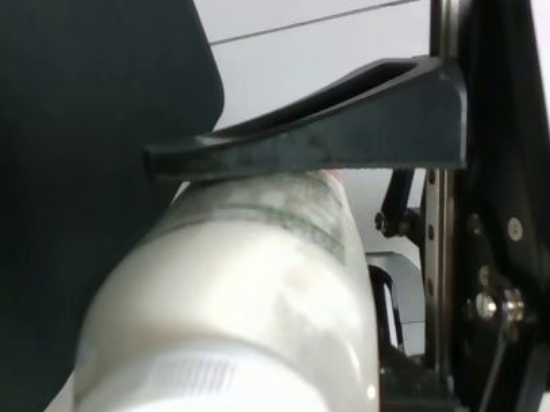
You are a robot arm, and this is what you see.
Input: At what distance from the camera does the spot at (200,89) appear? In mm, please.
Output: 581 mm
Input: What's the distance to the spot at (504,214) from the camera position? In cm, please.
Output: 18.1 cm
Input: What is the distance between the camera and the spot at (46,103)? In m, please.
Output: 0.433 m
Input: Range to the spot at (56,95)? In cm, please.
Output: 44.1 cm
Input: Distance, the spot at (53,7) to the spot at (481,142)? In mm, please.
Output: 320 mm
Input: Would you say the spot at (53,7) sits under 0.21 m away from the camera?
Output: nope
